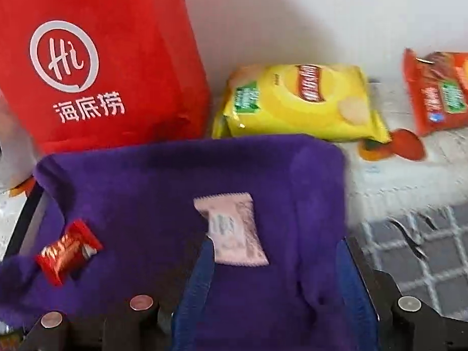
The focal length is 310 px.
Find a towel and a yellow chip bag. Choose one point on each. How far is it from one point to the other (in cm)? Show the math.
Towel: at (282, 311), depth ≈ 21.9 cm
Yellow chip bag: at (324, 101), depth ≈ 33.5 cm
Difference across the image ≈ 18.7 cm
Depth difference = 33.5 − 21.9 = 11.6 cm
Total distance = √(difference across the image² + depth difference²) = √(18.7² + 11.6²) = 22.0 cm
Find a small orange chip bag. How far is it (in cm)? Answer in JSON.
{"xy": [456, 90], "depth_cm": 33.4}
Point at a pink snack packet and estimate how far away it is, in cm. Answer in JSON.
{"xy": [234, 234], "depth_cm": 25.4}
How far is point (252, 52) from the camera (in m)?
0.397
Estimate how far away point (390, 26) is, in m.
0.376
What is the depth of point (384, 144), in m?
0.340
